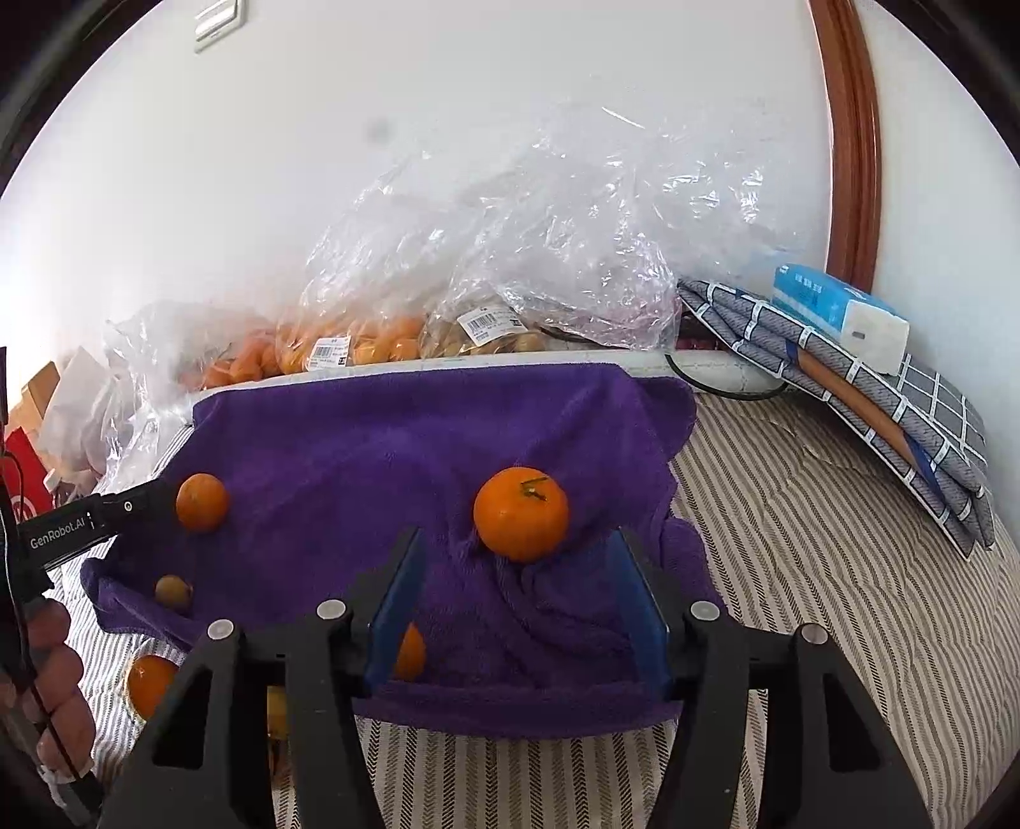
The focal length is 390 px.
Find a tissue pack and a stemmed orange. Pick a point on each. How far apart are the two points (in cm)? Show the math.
Tissue pack: pixel (842, 316), depth ~ 22.8 cm
Stemmed orange: pixel (521, 514), depth ~ 16.1 cm
Offset in the image plane ~ 29.2 cm
Depth offset = 22.8 - 16.1 = 6.7 cm
Distance = sqrt(offset in the image plane**2 + depth offset**2) = sqrt(29.2**2 + 6.7**2) = 30.0 cm
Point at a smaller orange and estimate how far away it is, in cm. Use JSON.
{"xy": [412, 651], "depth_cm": 12.0}
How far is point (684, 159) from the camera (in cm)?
21.6
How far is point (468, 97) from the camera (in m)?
0.289
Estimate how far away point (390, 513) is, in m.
0.205
